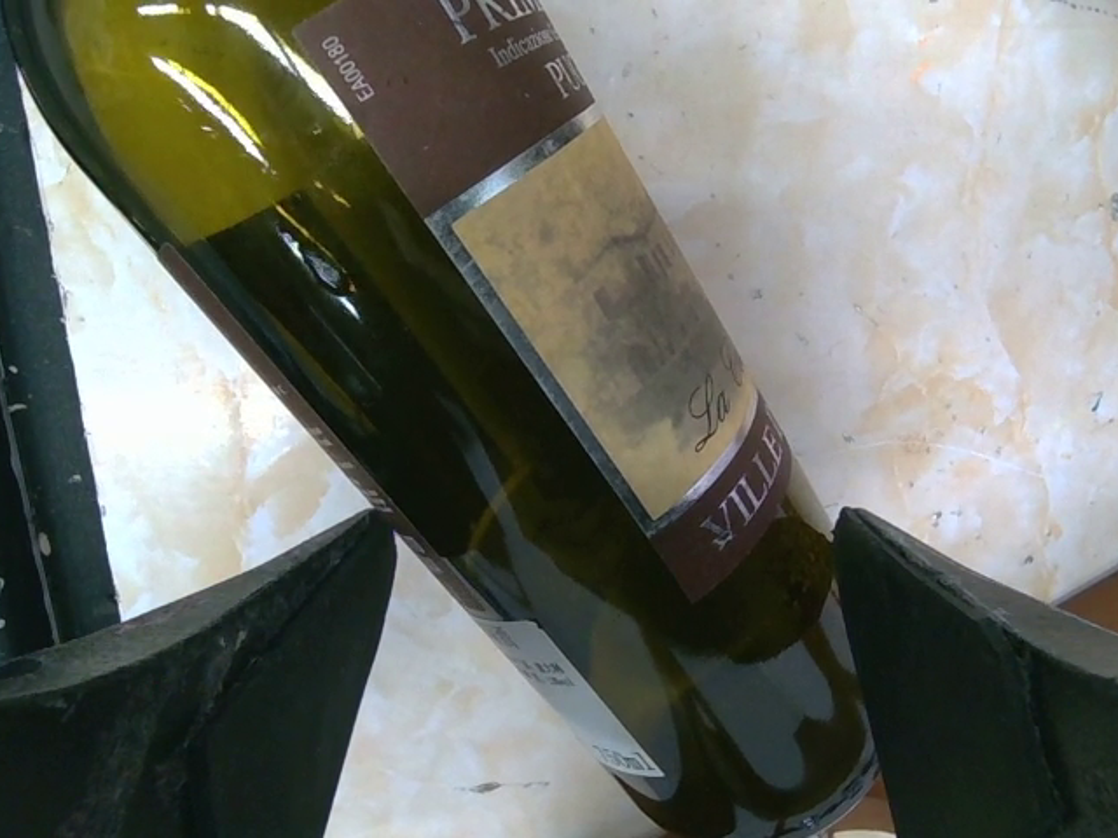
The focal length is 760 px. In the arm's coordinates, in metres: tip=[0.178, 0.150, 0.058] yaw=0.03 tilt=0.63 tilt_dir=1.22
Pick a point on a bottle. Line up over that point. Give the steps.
Bottle: pixel (353, 152)
Going straight down, the gripper lands at: (614, 528)
Error right in the image ≈ -0.041 m
Error up in the image ≈ 0.068 m
Image right, in the arm's axes = (cos(yaw), sin(yaw)) = (cos(0.03), sin(0.03)) = (1.000, 0.030)
Image up, in the arm's axes = (-sin(yaw), cos(yaw)) = (-0.030, 1.000)
Move = error right * image right + error up * image up = -0.041 * (1.000, 0.030) + 0.068 * (-0.030, 1.000) = (-0.043, 0.067) m
Goal = tip + move = (0.178, 0.150) + (-0.043, 0.067) = (0.135, 0.217) m
Distance to move = sqrt((-0.043)^2 + 0.067^2) = 0.080 m
Lined up already (within 0.02 m)? 0.080 >= 0.02, so no
